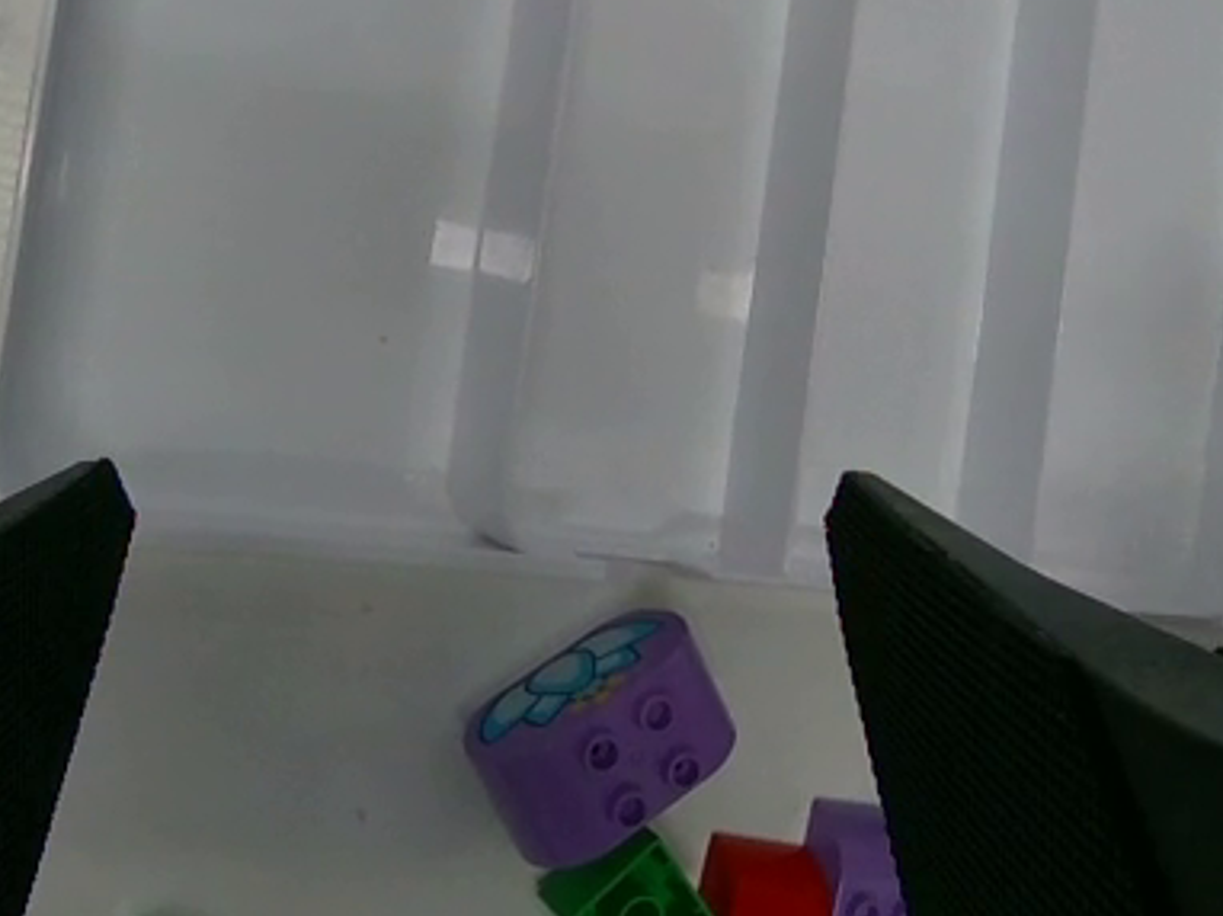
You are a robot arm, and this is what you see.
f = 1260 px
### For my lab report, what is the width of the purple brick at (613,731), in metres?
Around 0.058 m.

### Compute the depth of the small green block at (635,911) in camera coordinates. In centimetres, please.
Around 31.2 cm.

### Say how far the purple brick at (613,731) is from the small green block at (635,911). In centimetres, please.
Around 6.0 cm.

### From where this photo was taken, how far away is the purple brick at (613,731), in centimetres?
Around 28.7 cm.

